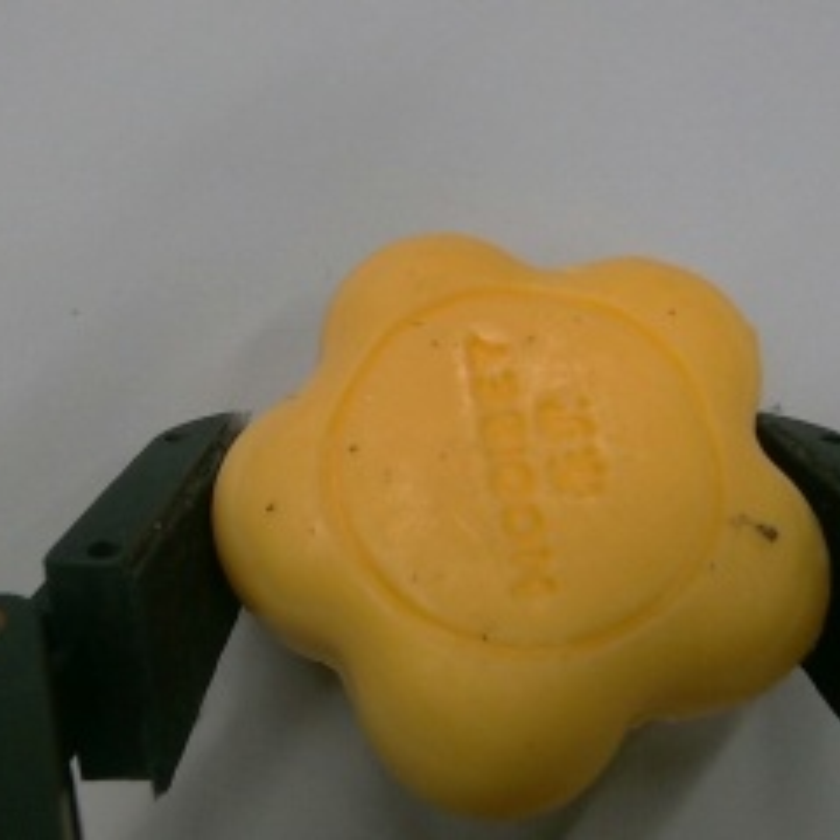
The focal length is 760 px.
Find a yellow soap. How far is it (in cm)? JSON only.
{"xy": [519, 533], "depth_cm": 6.7}
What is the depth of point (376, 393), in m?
0.074
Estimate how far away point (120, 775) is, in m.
0.071
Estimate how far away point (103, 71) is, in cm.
14.3
